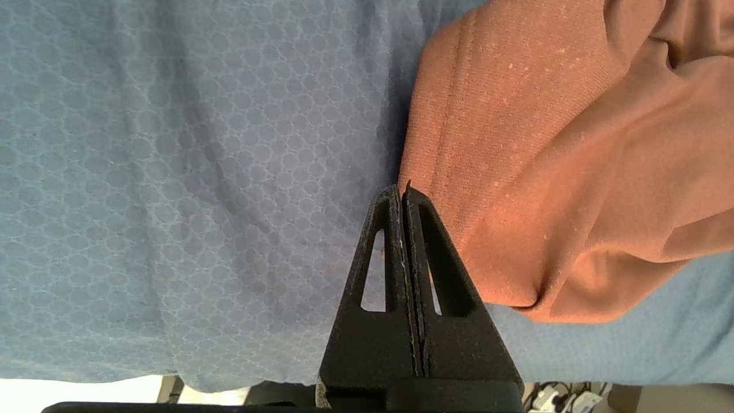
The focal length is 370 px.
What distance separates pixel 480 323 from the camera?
0.080 metres

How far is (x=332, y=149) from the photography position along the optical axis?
0.597 ft

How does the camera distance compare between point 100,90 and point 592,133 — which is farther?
point 592,133

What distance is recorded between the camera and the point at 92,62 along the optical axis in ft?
0.431

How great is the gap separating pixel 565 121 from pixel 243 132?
15.2cm

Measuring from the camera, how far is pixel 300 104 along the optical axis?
17.0cm

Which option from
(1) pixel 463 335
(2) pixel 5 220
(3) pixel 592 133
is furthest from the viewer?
(3) pixel 592 133

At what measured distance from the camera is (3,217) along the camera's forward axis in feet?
0.437

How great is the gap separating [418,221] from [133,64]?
4.38 inches

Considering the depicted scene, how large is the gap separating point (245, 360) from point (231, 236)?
6.7cm

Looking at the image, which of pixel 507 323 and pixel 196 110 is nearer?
pixel 196 110

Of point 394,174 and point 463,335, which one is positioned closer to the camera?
point 463,335

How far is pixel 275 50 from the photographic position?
16.0cm

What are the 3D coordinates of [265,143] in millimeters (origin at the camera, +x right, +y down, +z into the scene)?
(-46, -30, 167)

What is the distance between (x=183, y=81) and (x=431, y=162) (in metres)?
0.103

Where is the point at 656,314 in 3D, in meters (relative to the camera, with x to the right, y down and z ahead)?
(0.255, 0.092, 0.326)

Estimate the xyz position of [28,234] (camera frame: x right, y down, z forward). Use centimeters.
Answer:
(-12.8, 0.9, 13.9)

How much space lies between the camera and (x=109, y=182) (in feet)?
0.474

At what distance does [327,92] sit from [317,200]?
0.051 m

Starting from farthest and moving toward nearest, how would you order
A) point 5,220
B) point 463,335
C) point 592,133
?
1. point 592,133
2. point 5,220
3. point 463,335

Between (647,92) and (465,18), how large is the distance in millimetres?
127

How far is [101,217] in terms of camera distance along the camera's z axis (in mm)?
147

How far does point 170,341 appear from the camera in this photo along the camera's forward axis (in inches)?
6.58
